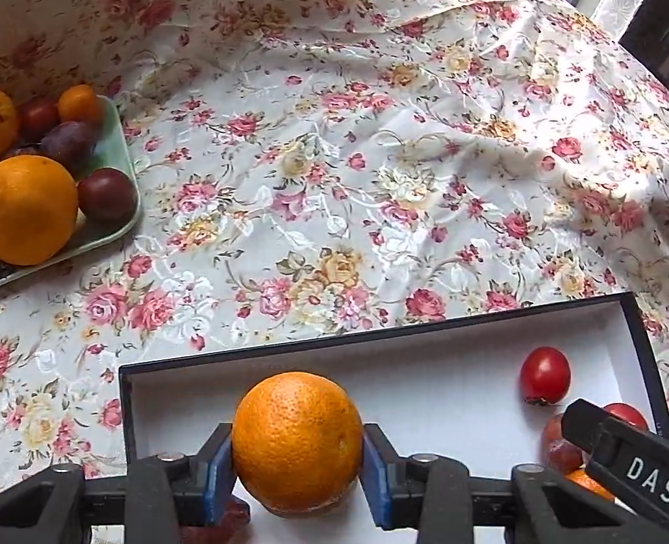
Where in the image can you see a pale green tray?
(119,159)

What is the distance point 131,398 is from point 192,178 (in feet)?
0.542

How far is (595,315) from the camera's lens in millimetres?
311

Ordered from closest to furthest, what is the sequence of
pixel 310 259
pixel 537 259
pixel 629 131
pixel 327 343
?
1. pixel 327 343
2. pixel 310 259
3. pixel 537 259
4. pixel 629 131

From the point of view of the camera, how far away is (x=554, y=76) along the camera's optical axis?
39.9cm

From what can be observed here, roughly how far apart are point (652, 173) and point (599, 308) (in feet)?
0.423

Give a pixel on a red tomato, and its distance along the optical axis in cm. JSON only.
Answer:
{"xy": [545, 374], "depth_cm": 26.9}

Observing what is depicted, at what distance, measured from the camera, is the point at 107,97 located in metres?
0.345

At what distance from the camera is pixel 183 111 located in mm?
357

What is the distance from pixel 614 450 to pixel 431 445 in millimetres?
144

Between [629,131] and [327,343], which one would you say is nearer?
[327,343]

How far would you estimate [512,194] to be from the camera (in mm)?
362

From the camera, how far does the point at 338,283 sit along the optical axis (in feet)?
0.988

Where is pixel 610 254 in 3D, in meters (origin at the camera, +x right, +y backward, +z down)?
(0.230, -0.358, -0.020)

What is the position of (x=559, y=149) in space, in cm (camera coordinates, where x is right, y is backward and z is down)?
(19.3, -37.8, -10.8)

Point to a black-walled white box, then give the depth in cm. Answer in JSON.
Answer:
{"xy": [427, 366], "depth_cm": 28.4}

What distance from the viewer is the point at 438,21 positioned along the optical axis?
43.4 centimetres

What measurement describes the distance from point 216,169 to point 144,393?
0.165 meters

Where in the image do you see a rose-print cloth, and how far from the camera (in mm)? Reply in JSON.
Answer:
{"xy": [330, 171], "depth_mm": 342}

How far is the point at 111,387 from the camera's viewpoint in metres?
0.250

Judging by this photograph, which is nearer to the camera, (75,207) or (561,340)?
(75,207)
